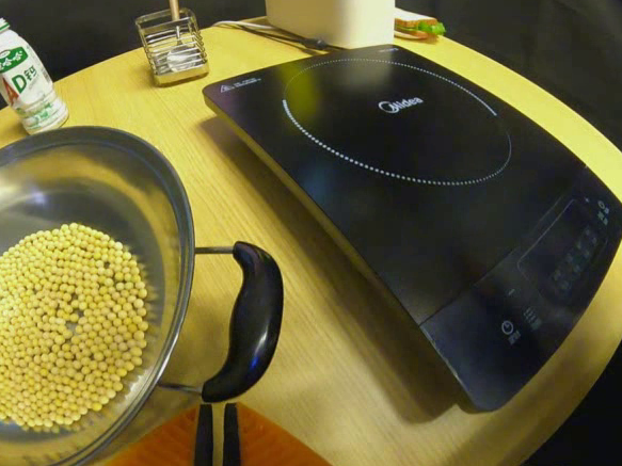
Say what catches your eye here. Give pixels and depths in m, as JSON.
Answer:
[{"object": "wooden tabletop", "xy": [343, 374], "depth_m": 0.185}, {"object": "induction cooktop", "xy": [415, 183], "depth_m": 0.216}, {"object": "white toaster", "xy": [328, 1], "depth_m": 0.384}, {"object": "pot", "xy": [33, 290], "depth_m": 0.184}, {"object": "small white bottle", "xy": [20, 77], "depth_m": 0.255}]

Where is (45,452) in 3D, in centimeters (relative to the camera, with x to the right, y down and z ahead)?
(-13.0, 13.6, 10.3)

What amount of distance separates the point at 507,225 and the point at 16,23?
31.63 inches

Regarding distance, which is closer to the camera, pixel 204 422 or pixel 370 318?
pixel 204 422

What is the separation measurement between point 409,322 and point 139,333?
0.508 feet

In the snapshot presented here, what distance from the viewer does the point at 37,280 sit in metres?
0.19

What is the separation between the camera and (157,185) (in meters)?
0.19

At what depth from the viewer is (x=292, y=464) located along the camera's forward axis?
0.275ft

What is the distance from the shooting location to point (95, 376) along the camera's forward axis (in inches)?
6.13

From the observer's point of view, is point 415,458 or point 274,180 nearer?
point 415,458

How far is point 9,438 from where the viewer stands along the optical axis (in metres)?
0.10

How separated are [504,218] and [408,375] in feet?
0.42

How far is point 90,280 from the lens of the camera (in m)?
0.20

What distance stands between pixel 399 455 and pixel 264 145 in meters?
0.24

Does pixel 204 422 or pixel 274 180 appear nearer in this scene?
pixel 204 422

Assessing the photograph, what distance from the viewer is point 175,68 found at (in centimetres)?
37.6

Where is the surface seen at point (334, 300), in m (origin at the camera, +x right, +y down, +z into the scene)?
(0.016, 0.048, 0.216)

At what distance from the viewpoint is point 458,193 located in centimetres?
21.4
